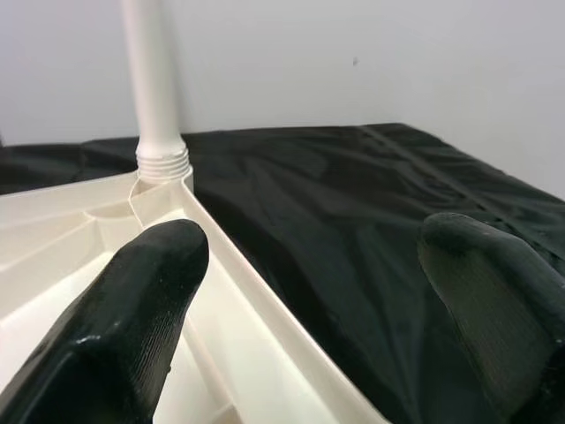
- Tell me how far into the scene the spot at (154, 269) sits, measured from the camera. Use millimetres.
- The spot at (154, 269) sits about 68 millimetres away.
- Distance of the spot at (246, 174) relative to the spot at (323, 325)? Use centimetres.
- I get 25 centimetres.
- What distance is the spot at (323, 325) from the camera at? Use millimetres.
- The camera is 224 millimetres from the spot at (323, 325).
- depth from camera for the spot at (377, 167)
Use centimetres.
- Looks like 45 centimetres.
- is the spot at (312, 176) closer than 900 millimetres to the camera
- Yep
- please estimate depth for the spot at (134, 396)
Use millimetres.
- Approximately 62 millimetres.
